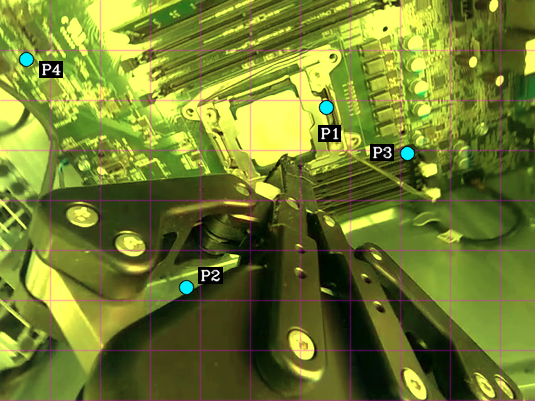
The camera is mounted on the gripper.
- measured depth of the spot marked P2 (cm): 26.7
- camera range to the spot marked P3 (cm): 22.3
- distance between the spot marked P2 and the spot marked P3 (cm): 19.3
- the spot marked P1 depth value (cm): 20.7
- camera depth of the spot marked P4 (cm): 19.6
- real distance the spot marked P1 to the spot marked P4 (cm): 18.2
